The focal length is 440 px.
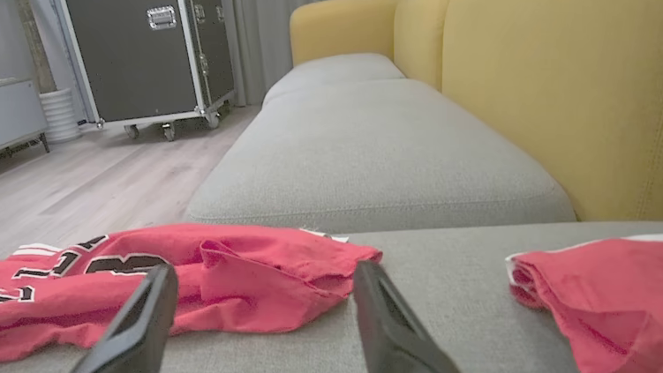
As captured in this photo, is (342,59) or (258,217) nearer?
(258,217)

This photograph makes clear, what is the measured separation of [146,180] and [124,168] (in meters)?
0.315

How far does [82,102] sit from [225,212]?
363.7cm

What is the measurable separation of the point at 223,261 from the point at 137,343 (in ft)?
0.703

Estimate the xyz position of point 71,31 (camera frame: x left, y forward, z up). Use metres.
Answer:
(1.501, 2.434, 0.914)

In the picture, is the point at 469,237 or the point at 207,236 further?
the point at 469,237

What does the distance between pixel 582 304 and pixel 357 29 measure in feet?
8.705

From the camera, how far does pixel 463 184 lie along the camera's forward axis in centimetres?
62.7

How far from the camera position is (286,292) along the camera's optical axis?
0.281m

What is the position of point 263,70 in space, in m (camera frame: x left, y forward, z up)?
(0.559, 3.628, 0.940)

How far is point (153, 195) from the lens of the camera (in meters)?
1.746

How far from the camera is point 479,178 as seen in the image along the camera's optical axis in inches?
25.19

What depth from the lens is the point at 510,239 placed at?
16.48 inches

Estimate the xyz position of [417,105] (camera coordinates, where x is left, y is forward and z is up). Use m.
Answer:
(-0.191, 1.081, 0.184)

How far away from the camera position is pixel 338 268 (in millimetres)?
314

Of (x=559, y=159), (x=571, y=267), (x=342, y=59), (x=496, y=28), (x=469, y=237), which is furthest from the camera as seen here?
(x=342, y=59)

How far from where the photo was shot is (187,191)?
176.1 centimetres

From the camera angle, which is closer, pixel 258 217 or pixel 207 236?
pixel 207 236

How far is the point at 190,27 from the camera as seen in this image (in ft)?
8.113

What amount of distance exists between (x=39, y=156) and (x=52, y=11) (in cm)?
146.3

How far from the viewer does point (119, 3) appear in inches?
94.52

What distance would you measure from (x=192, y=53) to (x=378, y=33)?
42.10 inches

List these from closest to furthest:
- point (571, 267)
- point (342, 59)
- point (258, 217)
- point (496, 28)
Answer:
point (571, 267) → point (258, 217) → point (496, 28) → point (342, 59)
